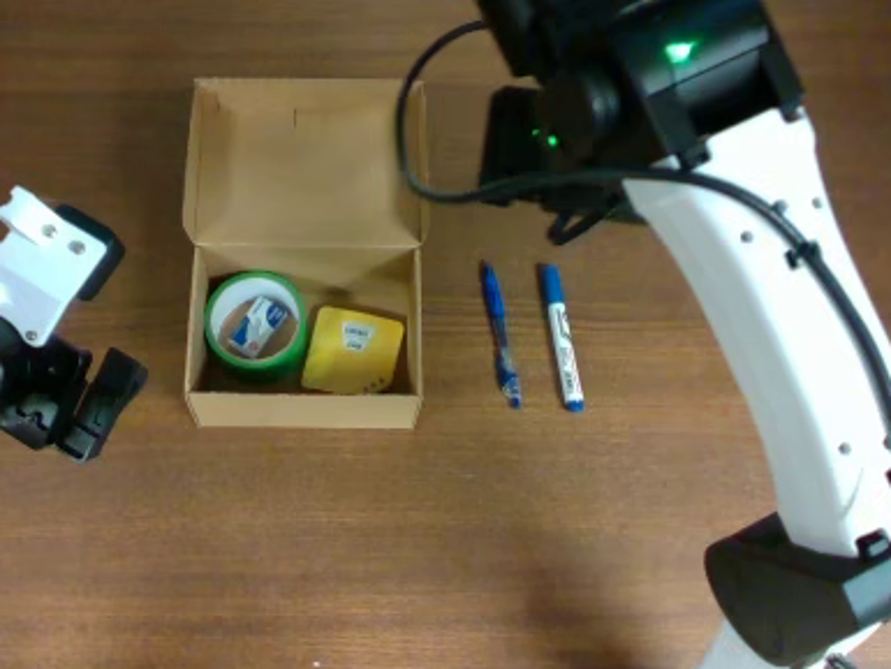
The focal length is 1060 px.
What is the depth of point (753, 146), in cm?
42.5
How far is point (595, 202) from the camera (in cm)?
60.3
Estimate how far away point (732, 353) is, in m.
0.458
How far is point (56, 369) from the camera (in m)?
0.591
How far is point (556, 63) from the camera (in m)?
0.502
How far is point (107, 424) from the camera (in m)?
0.609
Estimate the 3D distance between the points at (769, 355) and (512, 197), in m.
0.207
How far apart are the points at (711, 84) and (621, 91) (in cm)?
3.5
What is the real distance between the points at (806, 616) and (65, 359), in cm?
39.0
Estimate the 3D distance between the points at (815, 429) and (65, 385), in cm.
38.1
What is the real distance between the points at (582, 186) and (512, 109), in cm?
7.6
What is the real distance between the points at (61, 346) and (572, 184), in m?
0.293
